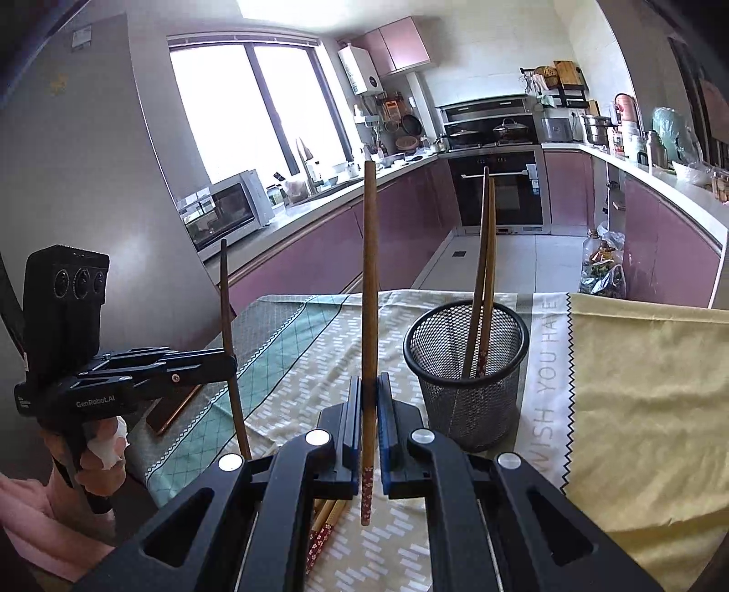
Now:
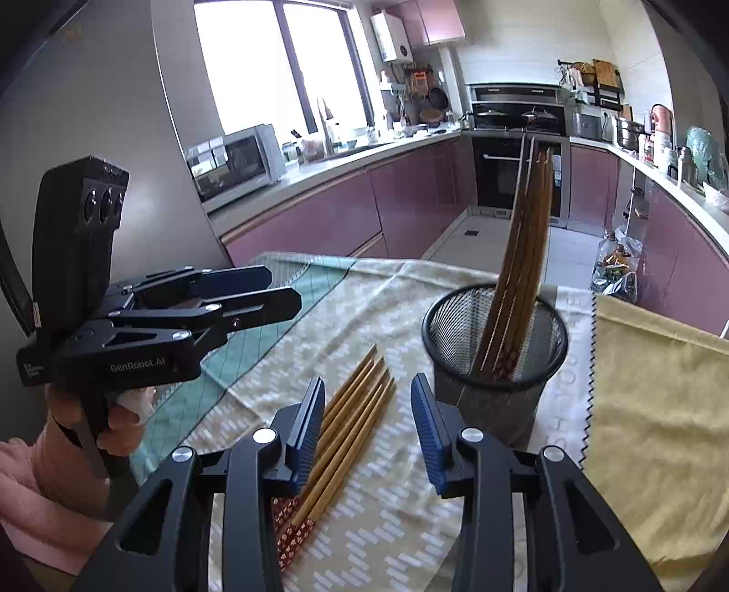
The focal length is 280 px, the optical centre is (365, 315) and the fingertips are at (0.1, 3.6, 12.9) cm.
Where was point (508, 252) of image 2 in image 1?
[479, 266]
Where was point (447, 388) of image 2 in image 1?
[437, 395]
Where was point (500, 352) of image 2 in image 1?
[475, 358]
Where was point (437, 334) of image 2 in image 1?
[419, 350]
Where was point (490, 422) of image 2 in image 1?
[471, 419]
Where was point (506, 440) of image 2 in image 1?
[493, 435]
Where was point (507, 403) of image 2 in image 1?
[484, 401]
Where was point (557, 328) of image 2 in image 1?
[516, 327]
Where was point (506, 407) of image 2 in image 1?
[484, 405]
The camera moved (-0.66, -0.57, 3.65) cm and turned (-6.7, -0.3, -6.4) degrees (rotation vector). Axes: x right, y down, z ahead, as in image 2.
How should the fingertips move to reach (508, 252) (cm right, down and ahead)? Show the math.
Match in image 1: (479, 266)
Lens distortion: too large to triangulate
Depth by eye ~ 16.5 cm
Right of the camera ~ 9.4 cm
Down from the camera ~ -4.2 cm
Offset = (right, down, depth) - fingertips = (9.4, -4.2, 16.5) - (0.1, 3.6, 12.9) = (9.3, -7.8, 3.6) cm
Would the fingertips close on that exact spot? no
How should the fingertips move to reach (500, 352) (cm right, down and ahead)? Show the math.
Match in image 1: (475, 358)
Lens distortion: too large to triangulate
Depth by eye ~ 16.8 cm
Right of the camera ~ 8.8 cm
Down from the camera ~ 2.4 cm
Offset = (right, down, depth) - fingertips = (8.8, 2.4, 16.8) - (0.1, 3.6, 12.9) = (8.7, -1.2, 3.9) cm
Would the fingertips close on that exact spot? no
